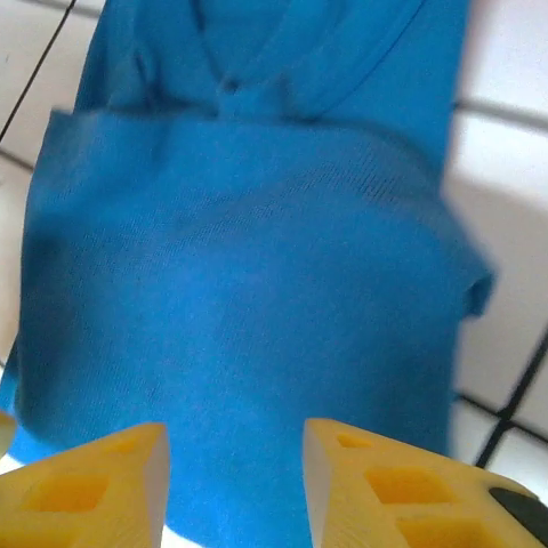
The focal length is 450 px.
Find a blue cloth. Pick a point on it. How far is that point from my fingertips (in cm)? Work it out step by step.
Where the fingertips would meet: pixel (234, 445), depth ≈ 9.3 cm
Blue cloth: pixel (249, 263), depth ≈ 17.2 cm
Ahead = object depth − fingertip depth = 17.2 − 9.3 = 7.9 cm
Right of the fingertips ≈ 0.7 cm
Down from the fingertips ≈ -4.0 cm
Total distance = √(ahead² + right² + down²) = √(7.9² + 0.7² + (-4.0)²) = 8.9 cm
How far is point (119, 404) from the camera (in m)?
0.180
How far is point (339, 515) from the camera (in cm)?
6.5
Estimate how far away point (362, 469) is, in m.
0.069
